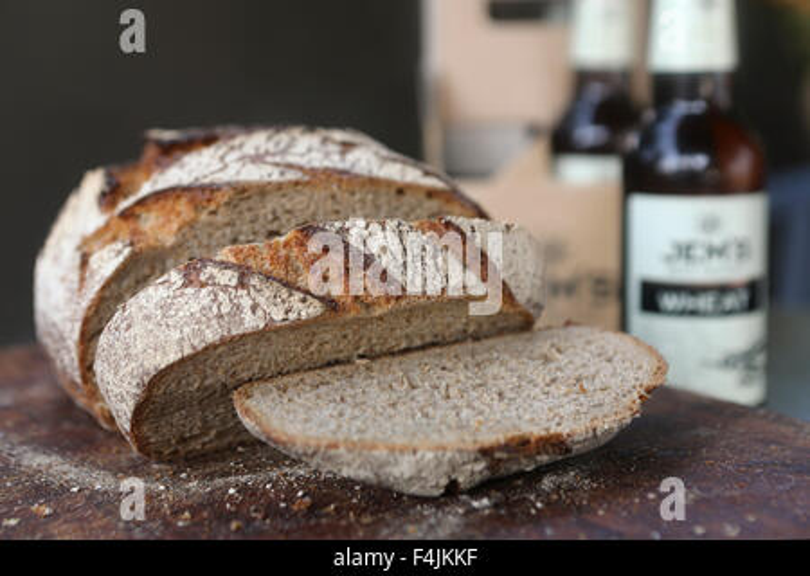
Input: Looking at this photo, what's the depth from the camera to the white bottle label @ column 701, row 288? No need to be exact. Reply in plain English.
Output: The distance from the camera to the white bottle label @ column 701, row 288 is 0.69 metres.
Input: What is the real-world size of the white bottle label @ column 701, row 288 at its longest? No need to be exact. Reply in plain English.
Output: Lengthwise, the white bottle label @ column 701, row 288 comes in at around 0.10 metres.
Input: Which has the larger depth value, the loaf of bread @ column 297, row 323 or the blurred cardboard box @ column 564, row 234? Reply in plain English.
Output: Of the loaf of bread @ column 297, row 323 and the blurred cardboard box @ column 564, row 234, the more distant from the viewpoint is the blurred cardboard box.
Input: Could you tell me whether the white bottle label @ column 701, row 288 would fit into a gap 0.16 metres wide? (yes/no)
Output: yes
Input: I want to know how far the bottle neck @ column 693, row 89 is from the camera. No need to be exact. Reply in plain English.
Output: The distance from the camera to the bottle neck @ column 693, row 89 is 0.69 metres.
